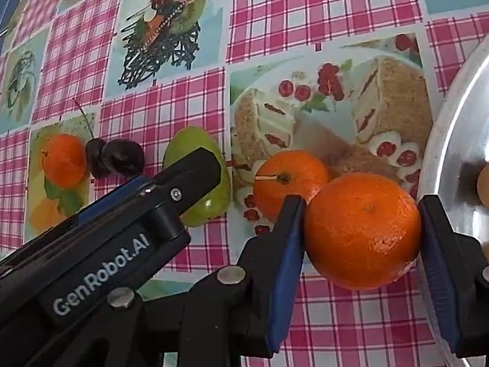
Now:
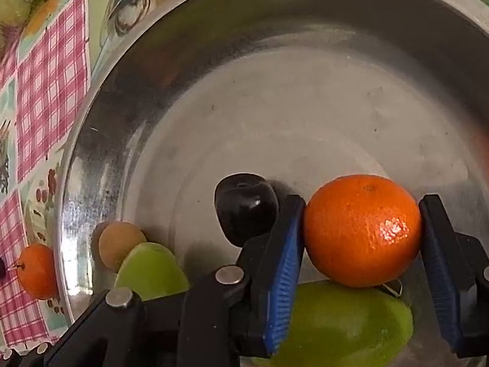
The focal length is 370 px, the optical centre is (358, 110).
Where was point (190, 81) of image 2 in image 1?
out of view
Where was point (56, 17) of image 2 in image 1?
out of view
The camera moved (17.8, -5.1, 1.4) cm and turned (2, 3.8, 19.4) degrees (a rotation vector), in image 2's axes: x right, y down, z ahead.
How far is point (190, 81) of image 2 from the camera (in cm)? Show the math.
Match in image 1: out of view, so can't triangulate
Depth ~ 16.7 cm
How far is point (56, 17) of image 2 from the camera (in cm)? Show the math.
Match in image 1: out of view, so can't triangulate
Depth ~ 23.7 cm
